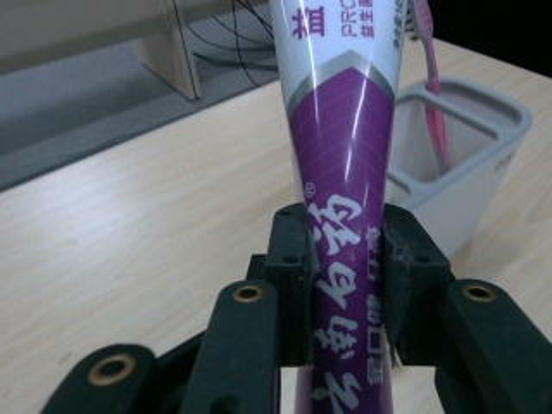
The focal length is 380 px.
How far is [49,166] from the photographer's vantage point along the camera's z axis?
4.712ft

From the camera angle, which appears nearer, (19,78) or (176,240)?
(176,240)

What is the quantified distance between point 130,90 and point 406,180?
73.95 inches

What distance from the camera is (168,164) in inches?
15.19

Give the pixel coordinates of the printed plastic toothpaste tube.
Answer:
(342,173)

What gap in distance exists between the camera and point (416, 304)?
7.1 cm

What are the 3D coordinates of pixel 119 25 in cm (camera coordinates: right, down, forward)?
(-55.1, -64.8, 138.1)

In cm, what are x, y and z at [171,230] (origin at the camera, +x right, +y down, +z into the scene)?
(-8.6, 1.9, 32.2)

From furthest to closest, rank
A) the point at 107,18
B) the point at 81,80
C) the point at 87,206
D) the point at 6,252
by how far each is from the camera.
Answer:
the point at 81,80
the point at 107,18
the point at 87,206
the point at 6,252

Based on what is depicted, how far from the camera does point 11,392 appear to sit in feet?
0.777

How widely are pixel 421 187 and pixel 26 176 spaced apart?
1.548 metres

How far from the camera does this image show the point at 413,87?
0.247 m

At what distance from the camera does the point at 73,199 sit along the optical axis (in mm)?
358

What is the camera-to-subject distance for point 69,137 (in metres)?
1.565

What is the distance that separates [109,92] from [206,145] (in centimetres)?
164.9

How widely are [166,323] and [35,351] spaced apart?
3.22 inches

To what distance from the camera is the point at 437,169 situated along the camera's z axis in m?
0.264

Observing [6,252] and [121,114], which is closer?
[6,252]
